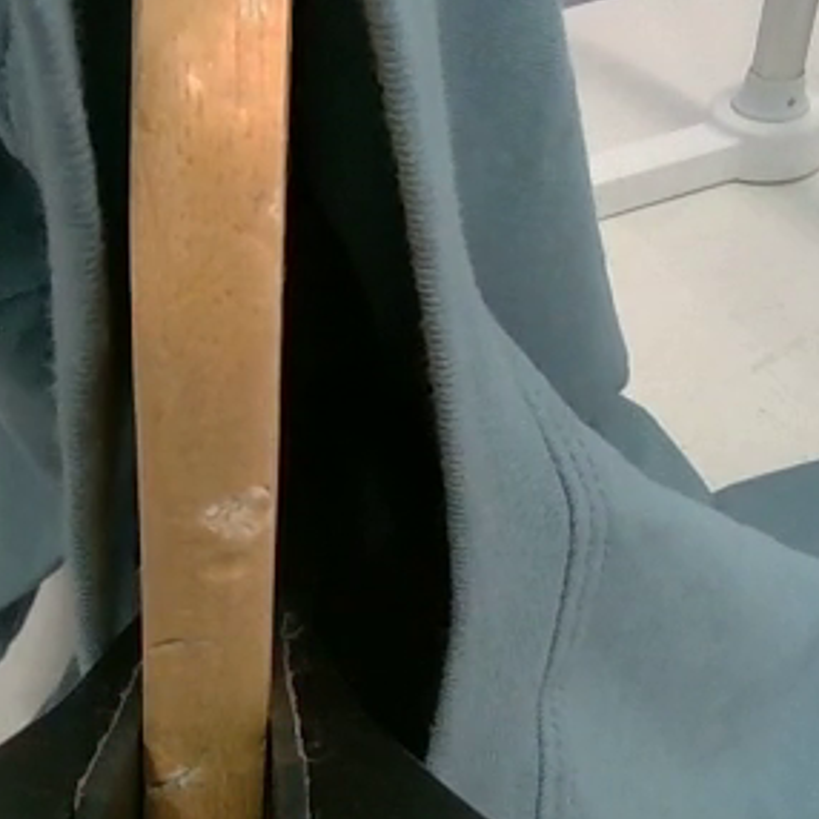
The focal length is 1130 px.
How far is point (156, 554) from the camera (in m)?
0.093
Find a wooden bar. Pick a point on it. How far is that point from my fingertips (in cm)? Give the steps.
Where the fingertips would meet: pixel (222, 640), depth: about 14.9 cm
Wooden bar: pixel (204, 385), depth: about 8.9 cm
Forward = object depth - fingertip depth = 8.9 - 14.9 = -6.0 cm
Right of the fingertips: about 0.1 cm
Down from the fingertips: about -2.7 cm
Distance = sqrt(forward^2 + right^2 + down^2) = sqrt((-6.0)^2 + 0.1^2 + (-2.7)^2) = 6.6 cm
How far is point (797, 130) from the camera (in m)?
0.536
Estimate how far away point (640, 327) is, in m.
0.477
